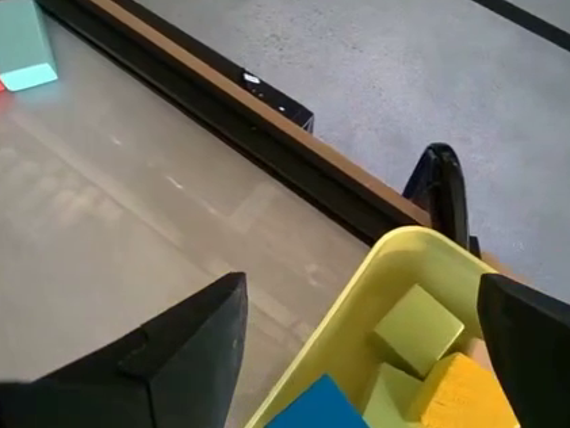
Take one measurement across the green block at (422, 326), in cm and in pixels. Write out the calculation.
Real size ≈ 2.9 cm
Edges: (397, 354), (442, 306)
Size in the image = √((442 − 397)² + (354 − 306)²) = 66 px
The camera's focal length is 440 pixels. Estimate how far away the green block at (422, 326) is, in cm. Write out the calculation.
Depth = focal length × real size / size in the image = 440 × 2.9 / 66 = 19.3 cm
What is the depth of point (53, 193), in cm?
24.7
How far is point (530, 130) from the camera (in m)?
1.267
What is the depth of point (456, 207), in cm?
21.2
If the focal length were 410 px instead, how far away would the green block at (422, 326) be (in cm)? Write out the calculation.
Depth = focal length × real size / size in the image = 410 × 2.9 / 66 = 18.0 cm
